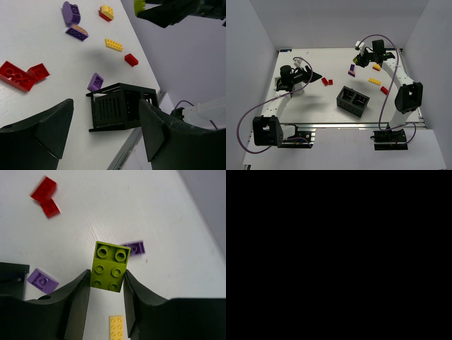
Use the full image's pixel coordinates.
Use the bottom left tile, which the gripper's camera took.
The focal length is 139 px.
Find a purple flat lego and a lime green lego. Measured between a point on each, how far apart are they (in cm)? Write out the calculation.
Purple flat lego: at (134, 248), depth ≈ 32.7 cm
Lime green lego: at (111, 266), depth ≈ 12.6 cm
Gap in the image plane ≈ 6.0 cm
Depth gap = 32.7 - 12.6 = 20.1 cm
Distance = sqrt(gap in the image plane^2 + depth gap^2) = sqrt(6.0^2 + 20.1^2) = 21.0 cm
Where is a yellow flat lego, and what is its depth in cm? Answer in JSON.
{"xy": [117, 327], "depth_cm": 33.3}
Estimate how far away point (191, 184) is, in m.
0.392
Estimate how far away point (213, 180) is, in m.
0.337
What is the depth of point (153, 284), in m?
0.367
